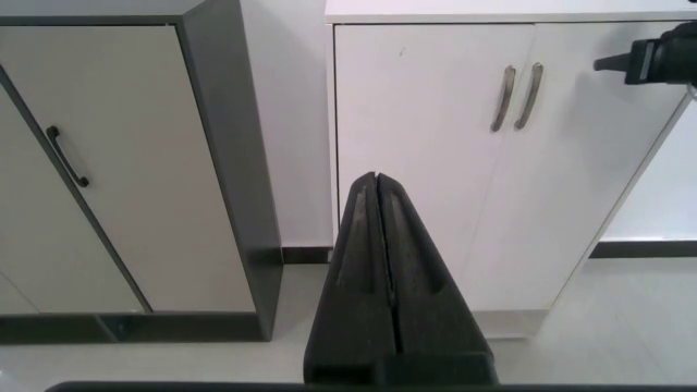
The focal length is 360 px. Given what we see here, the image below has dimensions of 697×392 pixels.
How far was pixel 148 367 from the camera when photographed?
33.33 inches

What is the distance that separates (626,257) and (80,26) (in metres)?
1.400

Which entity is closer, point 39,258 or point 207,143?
point 207,143

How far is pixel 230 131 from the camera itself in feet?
1.962

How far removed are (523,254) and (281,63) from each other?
0.613 m

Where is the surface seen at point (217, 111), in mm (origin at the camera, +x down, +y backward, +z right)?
(-138, -540, -202)

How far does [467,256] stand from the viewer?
684 millimetres

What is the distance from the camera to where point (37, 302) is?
760 mm

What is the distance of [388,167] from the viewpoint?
21.65 inches

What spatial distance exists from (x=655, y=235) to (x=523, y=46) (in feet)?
3.171

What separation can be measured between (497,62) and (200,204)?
502 millimetres

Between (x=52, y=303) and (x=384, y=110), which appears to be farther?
(x=52, y=303)

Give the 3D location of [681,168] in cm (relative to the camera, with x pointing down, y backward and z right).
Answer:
(-8.4, -88.5, 83.7)

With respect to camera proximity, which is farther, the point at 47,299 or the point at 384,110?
the point at 47,299

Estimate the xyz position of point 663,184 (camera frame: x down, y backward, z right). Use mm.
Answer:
(-44, -918, 825)

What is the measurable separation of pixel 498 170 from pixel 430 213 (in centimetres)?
13.1

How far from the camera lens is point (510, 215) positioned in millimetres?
616

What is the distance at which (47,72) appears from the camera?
17.83 inches

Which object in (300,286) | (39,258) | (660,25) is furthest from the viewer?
(300,286)

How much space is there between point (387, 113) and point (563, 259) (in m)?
0.486

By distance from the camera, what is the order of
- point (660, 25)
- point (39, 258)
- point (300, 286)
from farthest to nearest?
1. point (300, 286)
2. point (39, 258)
3. point (660, 25)

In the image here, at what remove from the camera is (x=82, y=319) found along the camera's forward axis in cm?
87.8

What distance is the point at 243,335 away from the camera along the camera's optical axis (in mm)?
888
